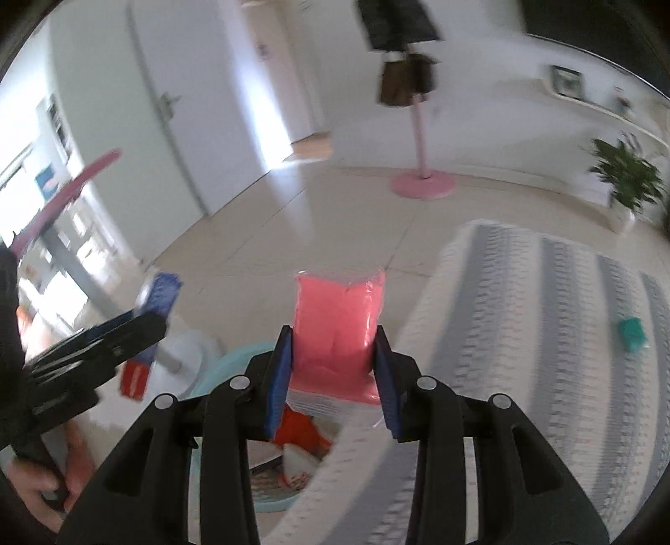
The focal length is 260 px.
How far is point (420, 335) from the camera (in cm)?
28.5
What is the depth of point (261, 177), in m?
2.13
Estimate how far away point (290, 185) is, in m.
1.80
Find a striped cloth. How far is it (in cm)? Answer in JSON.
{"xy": [517, 313], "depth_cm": 25.7}
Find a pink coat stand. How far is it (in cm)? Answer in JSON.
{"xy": [426, 184], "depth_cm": 128.9}
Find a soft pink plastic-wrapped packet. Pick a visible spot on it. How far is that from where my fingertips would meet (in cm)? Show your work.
Where the fingertips would meet: pixel (335, 342), depth ≈ 12.9 cm
Soft pink plastic-wrapped packet: pixel (336, 315), depth ≈ 11.3 cm
Forward = object depth - fingertip depth = 11.3 - 12.9 = -1.6 cm
Right of the fingertips ≈ 0.0 cm
Down from the fingertips ≈ -1.7 cm
Distance = √(forward² + right² + down²) = √((-1.6)² + 0.0² + (-1.7)²) = 2.3 cm
